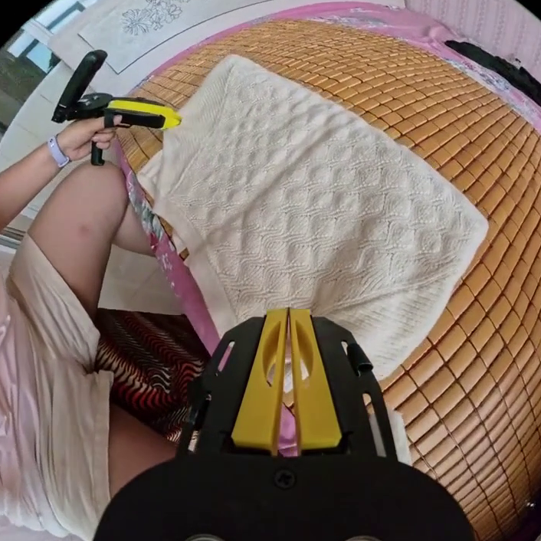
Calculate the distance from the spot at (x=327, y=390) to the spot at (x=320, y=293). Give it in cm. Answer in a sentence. The direct distance between the spot at (x=327, y=390) and the spot at (x=320, y=293) works out to 17.3 centimeters.
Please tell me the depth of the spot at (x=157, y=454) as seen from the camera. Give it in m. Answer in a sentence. Relative to the camera, the spot at (x=157, y=454) sits at a depth of 0.213 meters.
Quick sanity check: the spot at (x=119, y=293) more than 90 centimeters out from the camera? yes
